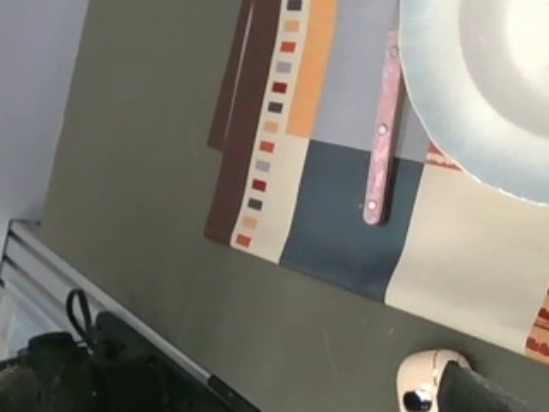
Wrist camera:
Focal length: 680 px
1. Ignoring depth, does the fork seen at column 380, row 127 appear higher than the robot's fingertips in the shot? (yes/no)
Yes.
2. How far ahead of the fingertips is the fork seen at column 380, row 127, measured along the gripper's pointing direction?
Roughly 10.1 inches.
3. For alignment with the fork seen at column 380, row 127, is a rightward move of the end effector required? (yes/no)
Yes.
